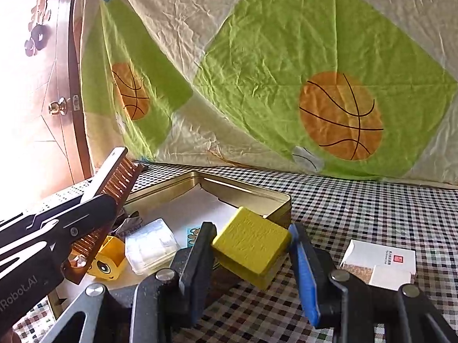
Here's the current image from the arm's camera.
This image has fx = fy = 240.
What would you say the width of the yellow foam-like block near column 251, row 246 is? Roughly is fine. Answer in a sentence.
A gripper closing on the yellow foam-like block near column 251, row 246 needs an opening of about 3 centimetres.
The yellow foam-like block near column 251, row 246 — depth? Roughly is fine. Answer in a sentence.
The yellow foam-like block near column 251, row 246 is at a depth of 10 centimetres.
